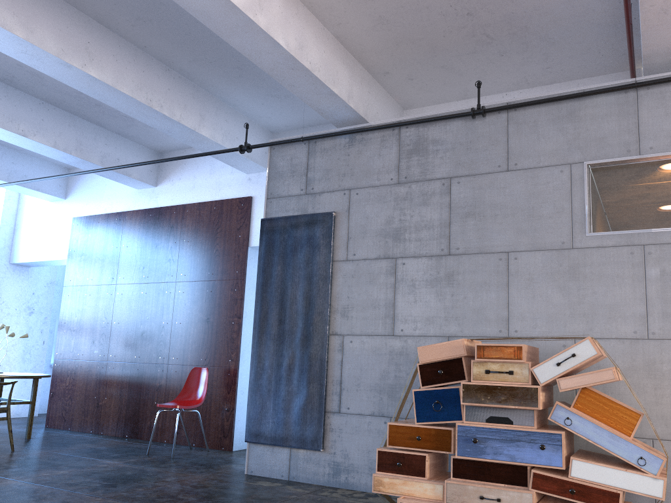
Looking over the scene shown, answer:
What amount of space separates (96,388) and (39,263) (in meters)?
2.69

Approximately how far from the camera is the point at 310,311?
5.48 m

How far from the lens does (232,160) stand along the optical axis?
7052 millimetres

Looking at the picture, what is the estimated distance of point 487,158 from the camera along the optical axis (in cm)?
498

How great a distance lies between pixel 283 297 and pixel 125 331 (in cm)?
350

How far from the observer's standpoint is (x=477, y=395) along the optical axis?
389 cm

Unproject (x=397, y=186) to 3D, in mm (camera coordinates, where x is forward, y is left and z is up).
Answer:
(5336, -342, 716)

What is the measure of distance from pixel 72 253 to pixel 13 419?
2.93 meters

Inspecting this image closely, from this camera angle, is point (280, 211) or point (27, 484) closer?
point (27, 484)

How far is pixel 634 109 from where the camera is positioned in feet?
14.8

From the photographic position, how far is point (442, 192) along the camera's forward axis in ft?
16.8

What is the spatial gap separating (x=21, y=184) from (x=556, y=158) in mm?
7632

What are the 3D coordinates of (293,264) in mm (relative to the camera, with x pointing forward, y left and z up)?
(5661, 653, -1)

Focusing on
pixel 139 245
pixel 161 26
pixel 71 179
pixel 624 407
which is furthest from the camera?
pixel 71 179

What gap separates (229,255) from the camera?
7423mm

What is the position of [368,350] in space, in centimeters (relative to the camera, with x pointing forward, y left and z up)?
(518, -8, -77)

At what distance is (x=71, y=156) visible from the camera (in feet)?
23.5

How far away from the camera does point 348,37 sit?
5.22m

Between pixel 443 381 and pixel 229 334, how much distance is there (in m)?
3.80

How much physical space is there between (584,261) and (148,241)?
5959 mm

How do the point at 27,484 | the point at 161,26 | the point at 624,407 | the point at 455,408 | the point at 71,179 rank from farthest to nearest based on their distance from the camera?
the point at 71,179 > the point at 161,26 > the point at 27,484 > the point at 455,408 > the point at 624,407

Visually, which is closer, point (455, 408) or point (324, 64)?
point (455, 408)

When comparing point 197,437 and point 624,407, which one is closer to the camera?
point 624,407
